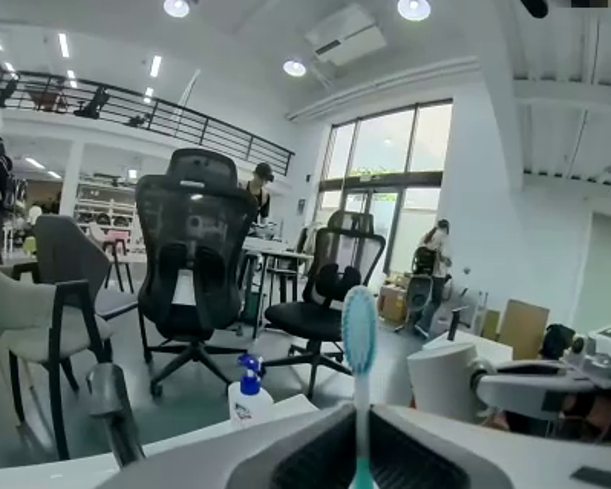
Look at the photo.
| teal toothbrush position in the image | x=357, y=405 |
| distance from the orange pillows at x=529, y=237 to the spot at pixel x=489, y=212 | no orange pillows in this image |
